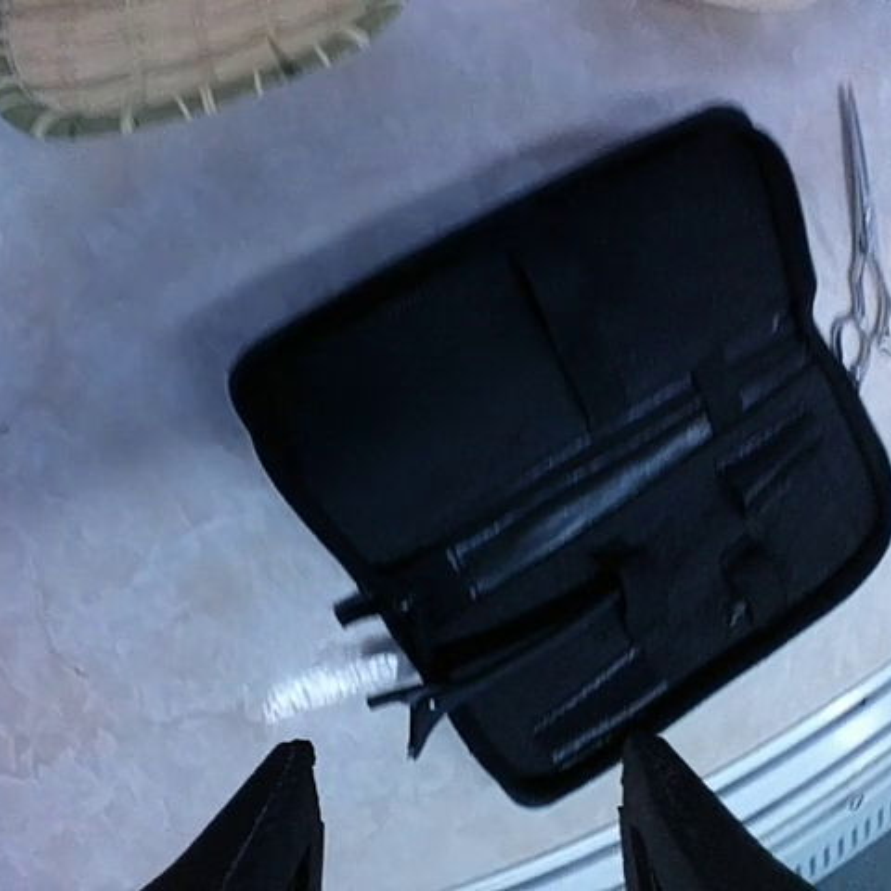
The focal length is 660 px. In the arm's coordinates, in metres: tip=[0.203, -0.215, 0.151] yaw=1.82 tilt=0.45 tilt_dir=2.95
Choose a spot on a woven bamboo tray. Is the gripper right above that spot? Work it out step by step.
Woven bamboo tray: pixel (75, 69)
Going straight down, the gripper lands at: (390, 573)
Gap right in the image ≈ -0.118 m
Gap up in the image ≈ 0.190 m
Image right, in the arm's axes = (cos(yaw), sin(yaw)) = (cos(1.82), sin(1.82)) = (-0.247, 0.969)
Image up, in the arm's axes = (-sin(yaw), cos(yaw)) = (-0.969, -0.247)
Move = gap right × image right + gap up × image up = -0.118 × (-0.247, 0.969) + 0.190 × (-0.969, -0.247) = (-0.155, -0.161) m
Target = tip + move = (0.203, -0.215) + (-0.155, -0.161) = (0.048, -0.376) m
Length of the move = √((-0.155)² + (-0.161)²) = 0.223 m
Lined up (within 0.02 m)? 0.223 ≥ 0.02, so no
